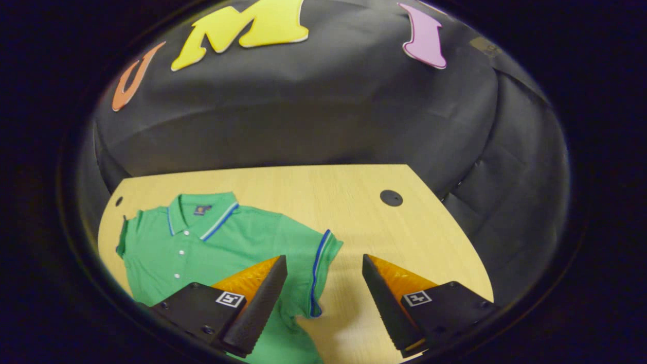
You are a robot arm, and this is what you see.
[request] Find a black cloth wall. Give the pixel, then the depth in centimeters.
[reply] (301,110), 33 cm
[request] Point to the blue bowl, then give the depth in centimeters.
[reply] Blue bowl not visible.
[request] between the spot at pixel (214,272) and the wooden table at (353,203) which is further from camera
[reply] The wooden table at (353,203).
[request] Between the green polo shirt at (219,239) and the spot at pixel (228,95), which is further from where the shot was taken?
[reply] The spot at pixel (228,95).
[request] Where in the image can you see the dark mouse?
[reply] Not found.
